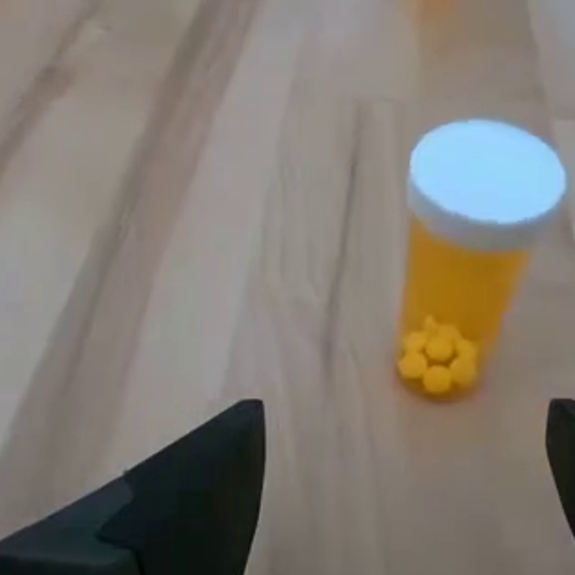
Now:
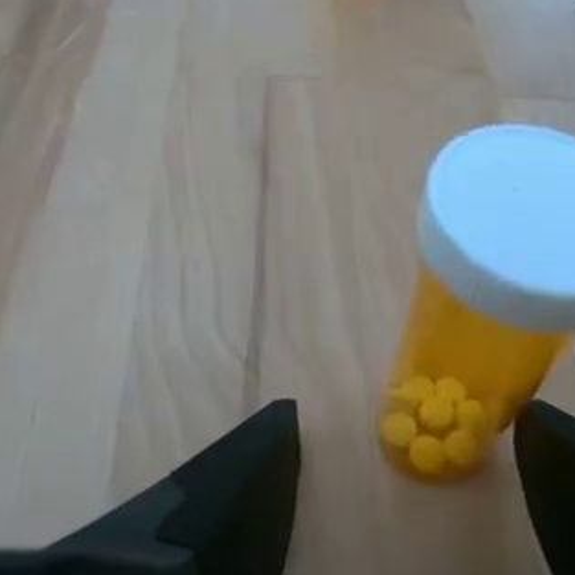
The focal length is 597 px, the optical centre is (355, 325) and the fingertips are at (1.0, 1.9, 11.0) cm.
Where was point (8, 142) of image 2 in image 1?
[164, 146]
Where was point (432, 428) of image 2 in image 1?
[439, 360]
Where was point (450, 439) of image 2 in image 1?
[454, 366]
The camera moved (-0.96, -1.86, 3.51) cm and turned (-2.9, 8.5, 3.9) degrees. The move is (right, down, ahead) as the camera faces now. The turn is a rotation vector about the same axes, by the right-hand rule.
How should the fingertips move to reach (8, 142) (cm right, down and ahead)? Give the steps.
Match in image 1: (164, 146)
Lens distortion: small, but the parallax is too slight for a reliable depth
Depth ~ 14.7 cm
Right of the camera ~ -8.7 cm
Down from the camera ~ -4.6 cm
Offset = (right, down, depth) - fingertips = (-8.7, -4.6, 14.7) - (1.0, 1.9, 11.0) = (-9.7, -6.5, 3.7) cm
Between the fingers? no
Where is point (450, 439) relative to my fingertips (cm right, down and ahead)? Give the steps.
Match in image 1: (454, 366)
Lens distortion: small
Without the rotation = (454, 366) rotated by (2.9, -8.5, -3.9) degrees = (366, 332)
Disparity in y = 332 - 439 = -107 px
Pixels from centre = 332 - 325 = 7 px
Depth = (focal length * move down - pixels from centre * move ahead) / disparity = (597 * (-1.86) - 7 * 3.51) / (-107) = (-1110.42 - 24.57) / (-107) = -1134.99 / (-107) = 10.6 cm
Right of the camera = (x - centre x) * depth / focal length = (450 - 355) * 10.6 / 597 = 1.7 cm
Down from the camera = (y - centre y) * depth / focal length = (439 - 325) * 10.6 / 597 = 2.0 cm
Offset = (right, down, depth) - fingertips = (1.7, 2.0, 10.6) - (1.0, 1.9, 11.0) = (0.7, 0.1, -0.4) cm
Between the fingers? yes
